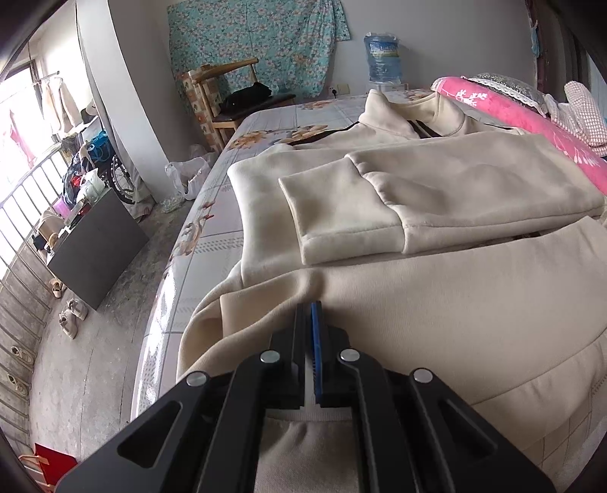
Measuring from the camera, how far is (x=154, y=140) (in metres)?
1.13

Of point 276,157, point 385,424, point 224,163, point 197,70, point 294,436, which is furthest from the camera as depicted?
point 197,70

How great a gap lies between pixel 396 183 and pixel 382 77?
5.665 feet

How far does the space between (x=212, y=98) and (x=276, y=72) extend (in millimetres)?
525

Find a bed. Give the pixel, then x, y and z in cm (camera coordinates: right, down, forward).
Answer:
(213, 212), at (-9.9, -4.6, 23.8)

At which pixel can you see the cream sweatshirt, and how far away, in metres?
(436,303), 0.109 metres

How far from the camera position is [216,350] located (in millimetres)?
105

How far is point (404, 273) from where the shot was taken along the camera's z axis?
124 millimetres

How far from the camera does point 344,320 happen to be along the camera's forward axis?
0.12 meters

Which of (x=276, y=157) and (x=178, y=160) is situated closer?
(x=276, y=157)

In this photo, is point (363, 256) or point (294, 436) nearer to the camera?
point (294, 436)

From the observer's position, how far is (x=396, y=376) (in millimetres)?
73

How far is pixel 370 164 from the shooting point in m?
0.20

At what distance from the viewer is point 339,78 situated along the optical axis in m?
1.44

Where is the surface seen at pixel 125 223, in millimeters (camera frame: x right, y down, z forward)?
(-983, -178, 1005)

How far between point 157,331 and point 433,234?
0.683 feet

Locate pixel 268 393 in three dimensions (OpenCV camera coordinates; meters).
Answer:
(-0.012, 0.046, 0.067)

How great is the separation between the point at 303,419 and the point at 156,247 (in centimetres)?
129.8

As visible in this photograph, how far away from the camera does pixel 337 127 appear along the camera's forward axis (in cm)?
35.5
